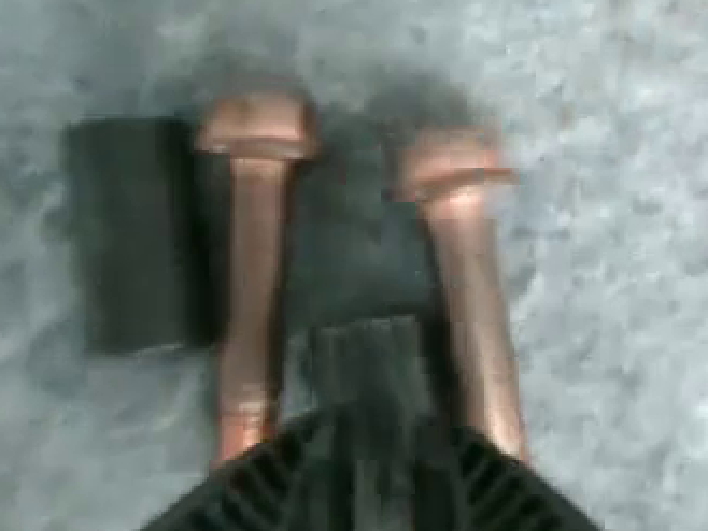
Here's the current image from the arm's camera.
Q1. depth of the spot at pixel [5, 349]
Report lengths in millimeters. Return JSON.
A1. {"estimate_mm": 155}

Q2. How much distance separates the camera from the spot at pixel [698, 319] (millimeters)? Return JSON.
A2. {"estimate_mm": 136}

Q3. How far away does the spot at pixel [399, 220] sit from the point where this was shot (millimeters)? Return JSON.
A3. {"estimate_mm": 143}

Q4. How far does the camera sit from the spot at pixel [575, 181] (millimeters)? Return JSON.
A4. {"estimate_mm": 138}

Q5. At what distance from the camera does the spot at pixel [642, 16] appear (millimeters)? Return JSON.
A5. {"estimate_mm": 135}

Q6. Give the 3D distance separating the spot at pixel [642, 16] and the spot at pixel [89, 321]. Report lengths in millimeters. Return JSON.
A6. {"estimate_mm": 89}

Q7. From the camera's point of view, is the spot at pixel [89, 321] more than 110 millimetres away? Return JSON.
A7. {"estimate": true}

